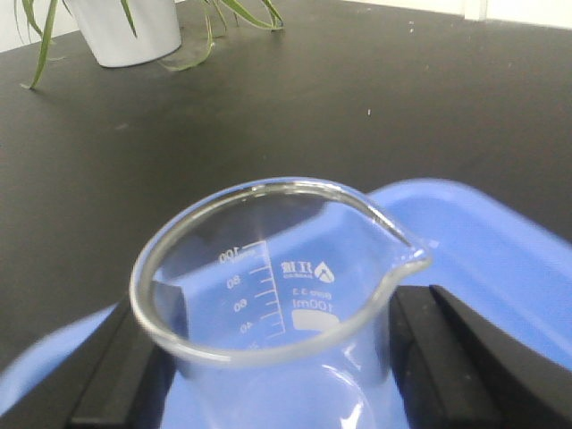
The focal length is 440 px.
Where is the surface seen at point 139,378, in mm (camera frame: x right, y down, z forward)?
(-26, 32, 80)

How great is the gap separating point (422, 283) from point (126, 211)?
0.24 meters

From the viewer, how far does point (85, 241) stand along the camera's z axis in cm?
33.2

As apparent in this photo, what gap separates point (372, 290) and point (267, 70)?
21.16 inches

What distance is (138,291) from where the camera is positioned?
0.10m

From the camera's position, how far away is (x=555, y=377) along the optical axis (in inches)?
2.74

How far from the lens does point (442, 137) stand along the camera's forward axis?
0.39 meters

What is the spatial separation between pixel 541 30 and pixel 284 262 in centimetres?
59.7

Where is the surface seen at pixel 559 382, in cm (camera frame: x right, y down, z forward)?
(4.2, 2.8, 6.8)

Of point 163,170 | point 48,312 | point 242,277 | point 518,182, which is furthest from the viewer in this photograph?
point 163,170

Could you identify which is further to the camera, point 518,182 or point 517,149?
point 517,149

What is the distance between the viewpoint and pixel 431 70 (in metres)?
0.53

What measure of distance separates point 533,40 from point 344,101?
26.6 centimetres

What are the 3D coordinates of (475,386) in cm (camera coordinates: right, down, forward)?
(3.3, 3.2, 7.7)

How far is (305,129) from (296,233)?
0.32 m

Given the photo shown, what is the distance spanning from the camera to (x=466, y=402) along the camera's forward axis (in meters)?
0.07

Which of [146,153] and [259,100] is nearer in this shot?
[146,153]

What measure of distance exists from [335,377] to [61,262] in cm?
27.9

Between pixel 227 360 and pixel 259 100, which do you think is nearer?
pixel 227 360

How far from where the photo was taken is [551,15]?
527mm

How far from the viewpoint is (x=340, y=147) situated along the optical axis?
1.316 ft

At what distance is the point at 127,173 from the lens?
1.351 feet

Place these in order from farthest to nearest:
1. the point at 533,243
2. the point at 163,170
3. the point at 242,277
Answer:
the point at 163,170
the point at 533,243
the point at 242,277
